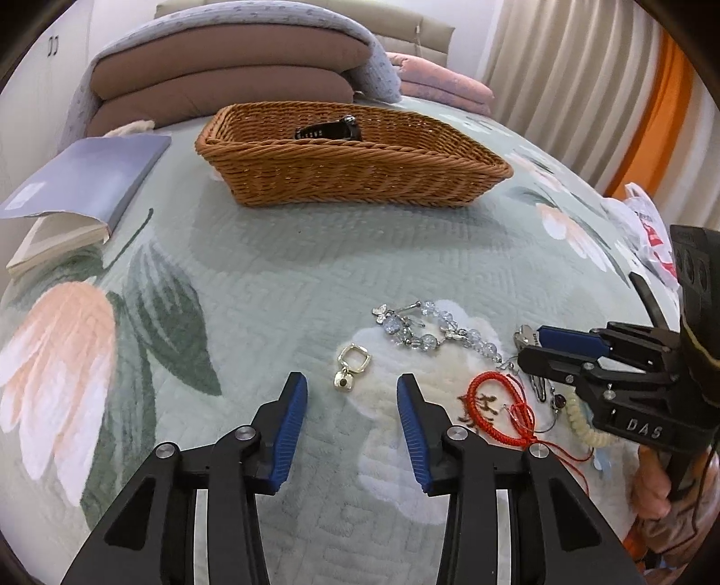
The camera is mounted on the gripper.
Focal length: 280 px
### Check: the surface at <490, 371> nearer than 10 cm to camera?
No

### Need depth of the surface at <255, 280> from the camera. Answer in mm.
Roughly 161 mm

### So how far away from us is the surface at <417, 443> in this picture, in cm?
Roughly 8.0 cm

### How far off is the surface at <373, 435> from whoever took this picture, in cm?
Roughly 11.7 cm

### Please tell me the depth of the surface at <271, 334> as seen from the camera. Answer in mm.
Roughly 140 mm

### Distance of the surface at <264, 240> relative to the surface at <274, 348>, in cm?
Roughly 8.6 cm

